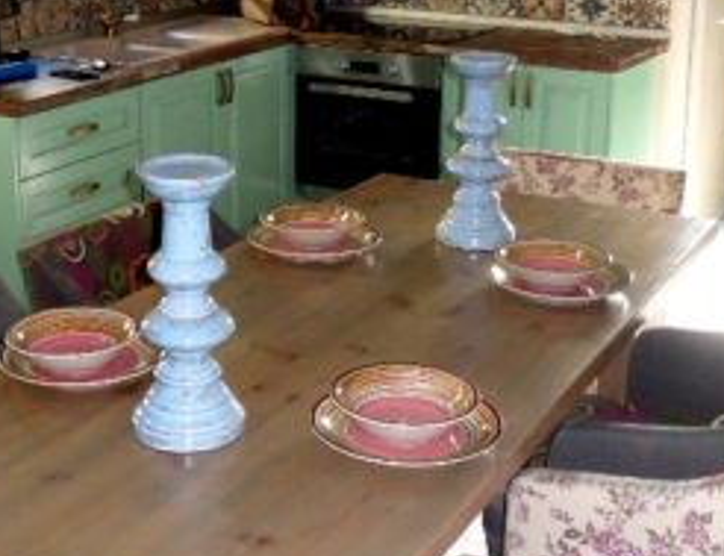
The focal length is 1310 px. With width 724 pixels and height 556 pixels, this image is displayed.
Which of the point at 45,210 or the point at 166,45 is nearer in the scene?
the point at 45,210

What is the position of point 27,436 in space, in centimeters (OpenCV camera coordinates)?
(-50, 23, 194)

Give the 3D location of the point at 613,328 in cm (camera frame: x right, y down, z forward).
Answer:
(45, 9, 241)

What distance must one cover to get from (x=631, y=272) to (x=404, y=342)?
61cm

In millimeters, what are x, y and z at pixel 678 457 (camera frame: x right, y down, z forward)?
(521, 292, 2233)

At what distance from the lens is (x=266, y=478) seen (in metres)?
1.85

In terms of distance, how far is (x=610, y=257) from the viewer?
2738 mm

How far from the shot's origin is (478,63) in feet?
8.56

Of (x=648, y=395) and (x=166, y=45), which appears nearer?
(x=648, y=395)

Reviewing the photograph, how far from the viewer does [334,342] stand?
2.31 m

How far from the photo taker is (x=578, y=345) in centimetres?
232

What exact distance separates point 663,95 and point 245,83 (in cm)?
161

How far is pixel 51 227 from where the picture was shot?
3.92m

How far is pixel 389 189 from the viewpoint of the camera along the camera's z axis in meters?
3.27

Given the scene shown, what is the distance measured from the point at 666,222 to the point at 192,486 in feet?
5.26

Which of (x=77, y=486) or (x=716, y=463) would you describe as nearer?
(x=77, y=486)

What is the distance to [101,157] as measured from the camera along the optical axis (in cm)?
407

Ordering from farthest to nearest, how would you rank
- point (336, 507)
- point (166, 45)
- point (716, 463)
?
point (166, 45) → point (716, 463) → point (336, 507)

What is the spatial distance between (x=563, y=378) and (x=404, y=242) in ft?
2.42

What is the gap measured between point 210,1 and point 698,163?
2.11 metres

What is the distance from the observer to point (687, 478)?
2233 millimetres

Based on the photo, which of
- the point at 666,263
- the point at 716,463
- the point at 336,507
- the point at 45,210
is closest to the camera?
the point at 336,507

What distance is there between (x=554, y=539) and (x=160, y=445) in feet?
2.07
